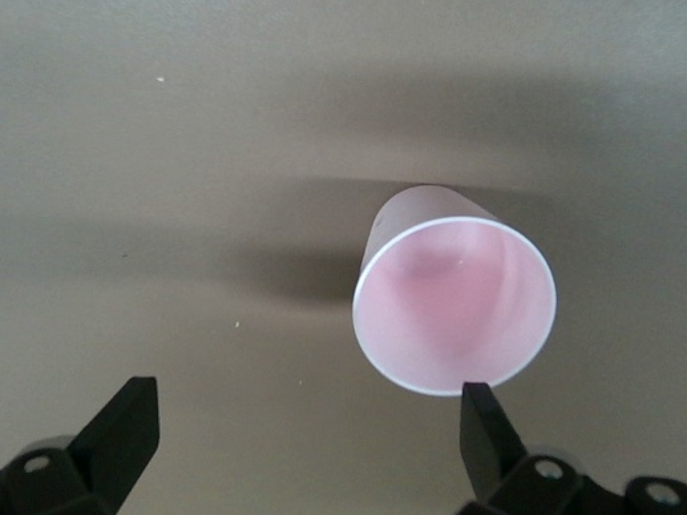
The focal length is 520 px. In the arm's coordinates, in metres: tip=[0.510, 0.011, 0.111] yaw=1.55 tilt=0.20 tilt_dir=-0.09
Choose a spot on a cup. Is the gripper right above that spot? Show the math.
Cup: pixel (455, 296)
Spot straight below the gripper: (326, 265)
Error right in the image ≈ 0.066 m
Error up in the image ≈ -0.010 m
Image right, in the arm's axes = (cos(yaw), sin(yaw)) = (cos(1.55), sin(1.55)) = (0.021, 1.000)
Image up, in the arm's axes = (-sin(yaw), cos(yaw)) = (-1.000, 0.021)
Move = error right × image right + error up × image up = 0.066 × (0.021, 1.000) + (-0.010) × (-1.000, 0.021) = (0.011, 0.066) m
Goal = tip + move = (0.510, 0.011) + (0.011, 0.066) = (0.521, 0.077) m
Distance to move = √(0.011² + 0.066²) = 0.067 m
Lined up (within 0.02 m)? 0.067 ≥ 0.02, so no
